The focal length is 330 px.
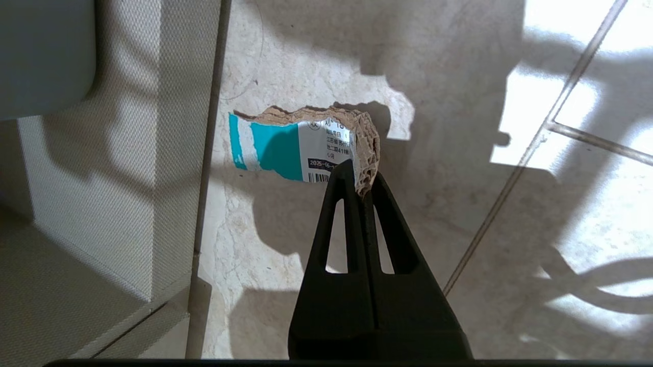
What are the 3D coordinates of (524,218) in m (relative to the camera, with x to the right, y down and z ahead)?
(0.076, 0.011, 0.126)

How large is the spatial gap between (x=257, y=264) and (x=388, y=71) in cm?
13.9

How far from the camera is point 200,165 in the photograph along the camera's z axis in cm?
19.3

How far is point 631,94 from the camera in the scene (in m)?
0.100

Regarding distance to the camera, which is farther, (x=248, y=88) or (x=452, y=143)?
(x=248, y=88)

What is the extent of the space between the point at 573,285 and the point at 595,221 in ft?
0.090

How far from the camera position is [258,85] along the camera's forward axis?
16.2 cm

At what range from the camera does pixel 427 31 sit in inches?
4.66

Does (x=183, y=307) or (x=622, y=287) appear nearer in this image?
(x=622, y=287)

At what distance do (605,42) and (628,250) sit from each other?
0.231ft

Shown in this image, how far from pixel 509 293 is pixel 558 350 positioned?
3.1 centimetres

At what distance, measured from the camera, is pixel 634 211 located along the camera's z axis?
0.109 metres

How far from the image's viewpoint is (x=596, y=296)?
12.3 cm

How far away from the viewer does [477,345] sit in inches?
6.05

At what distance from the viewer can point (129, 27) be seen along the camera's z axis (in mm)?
142

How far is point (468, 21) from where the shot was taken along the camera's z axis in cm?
11.2

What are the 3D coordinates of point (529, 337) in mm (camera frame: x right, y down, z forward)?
(88, 64, 141)

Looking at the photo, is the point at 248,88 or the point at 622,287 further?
the point at 248,88

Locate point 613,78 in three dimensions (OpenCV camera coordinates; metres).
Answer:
(0.088, -0.034, 0.100)

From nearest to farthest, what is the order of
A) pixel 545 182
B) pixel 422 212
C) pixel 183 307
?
pixel 545 182, pixel 422 212, pixel 183 307

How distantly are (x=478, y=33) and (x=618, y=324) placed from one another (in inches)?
4.72

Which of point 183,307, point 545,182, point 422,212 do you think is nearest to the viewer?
point 545,182
